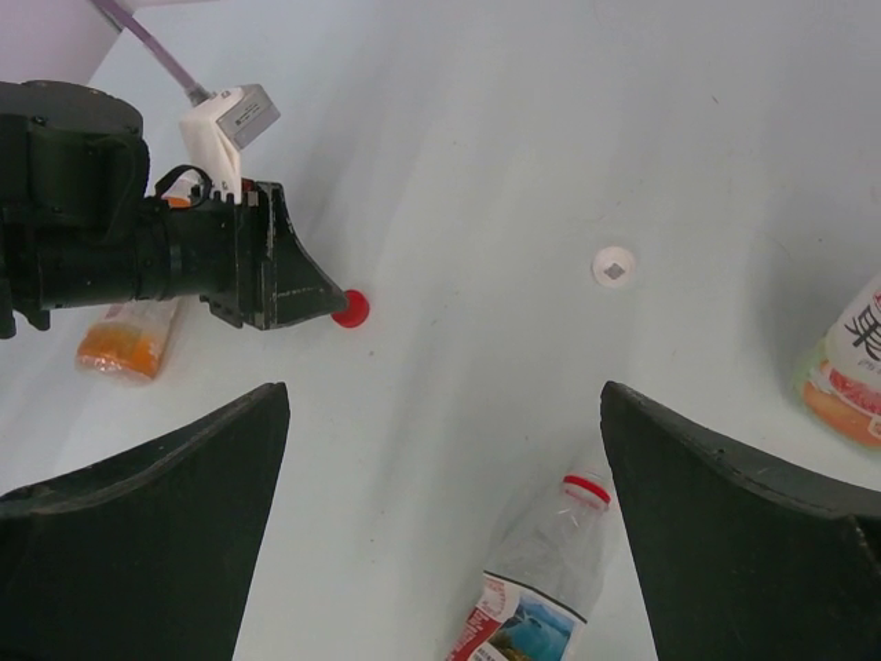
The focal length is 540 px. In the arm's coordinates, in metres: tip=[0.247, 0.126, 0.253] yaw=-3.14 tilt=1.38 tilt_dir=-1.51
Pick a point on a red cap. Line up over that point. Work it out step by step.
Red cap: pixel (355, 313)
Where the gripper would land: (551, 518)
Error right in the image ≈ -0.147 m
Error up in the image ≈ 0.171 m
Image right, in the arm's axes = (cos(yaw), sin(yaw)) = (cos(-3.14), sin(-3.14)) = (-1.000, -0.002)
Image up, in the arm's axes = (-sin(yaw), cos(yaw)) = (0.002, -1.000)
Move = error right × image right + error up × image up = -0.147 × (-1.000, -0.002) + 0.171 × (0.002, -1.000) = (0.147, -0.171) m
Target = tip + move = (0.247, 0.126) + (0.147, -0.171) = (0.394, -0.045) m
Distance to move = √(0.147² + (-0.171)²) = 0.225 m
Lined up already (within 0.02 m)? 0.225 ≥ 0.02, so no
